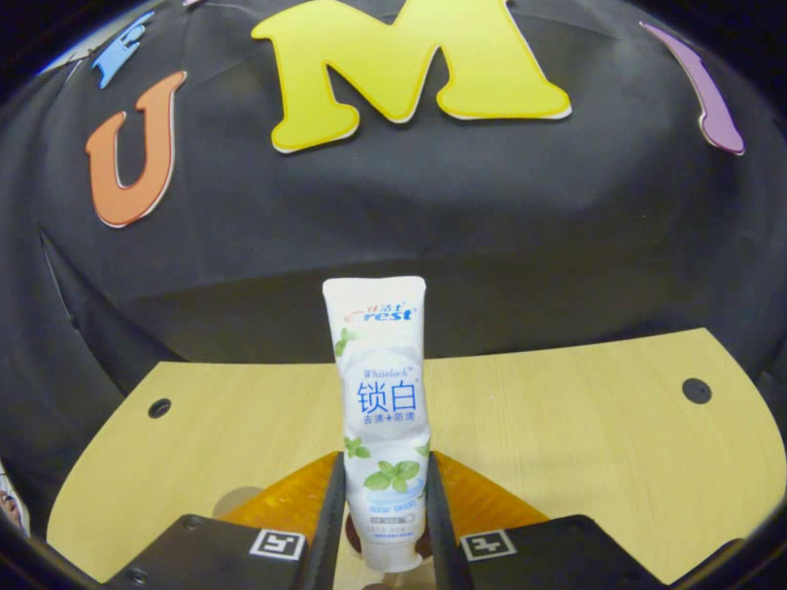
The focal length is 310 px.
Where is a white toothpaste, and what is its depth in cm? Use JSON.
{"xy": [375, 307], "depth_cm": 13.0}
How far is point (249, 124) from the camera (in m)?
0.305
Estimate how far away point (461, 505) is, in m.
0.087
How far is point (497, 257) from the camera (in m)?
0.346
